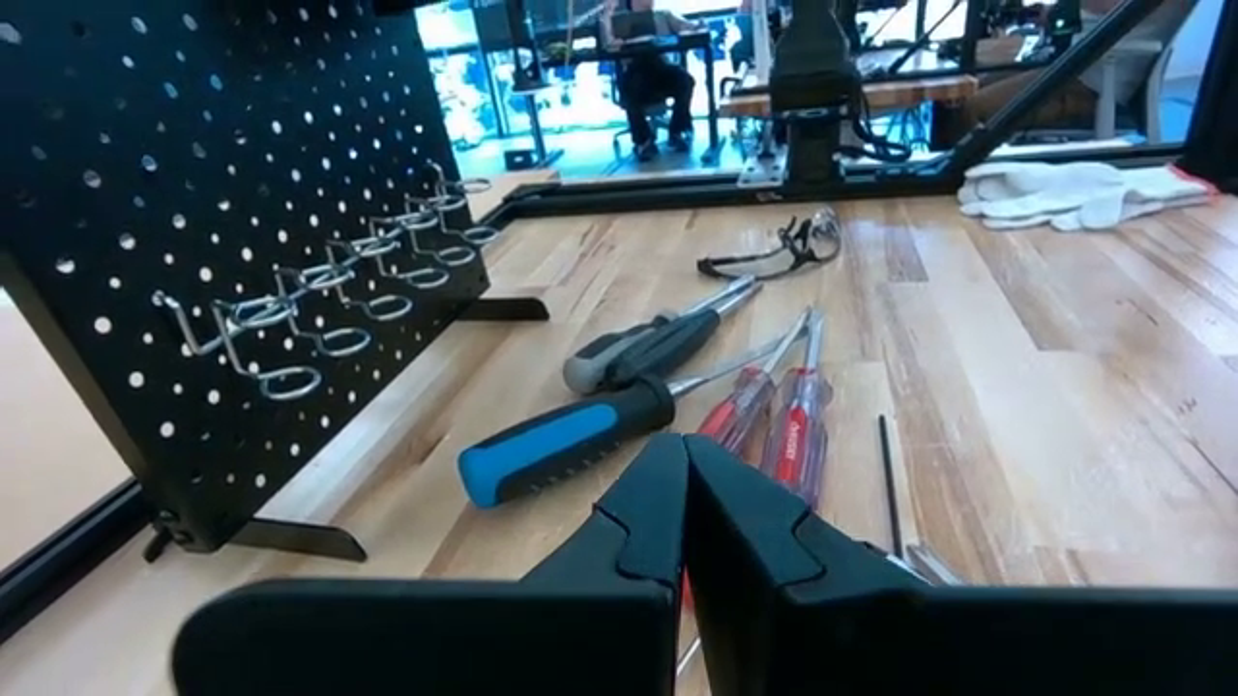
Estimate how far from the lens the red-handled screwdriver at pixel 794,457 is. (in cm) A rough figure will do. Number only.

32

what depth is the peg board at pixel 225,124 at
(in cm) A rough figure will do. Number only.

30

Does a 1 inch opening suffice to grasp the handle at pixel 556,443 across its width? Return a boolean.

false

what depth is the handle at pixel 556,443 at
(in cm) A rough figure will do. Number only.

33

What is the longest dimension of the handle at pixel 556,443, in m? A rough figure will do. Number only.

0.13

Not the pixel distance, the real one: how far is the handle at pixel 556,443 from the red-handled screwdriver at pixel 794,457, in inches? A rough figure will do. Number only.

5

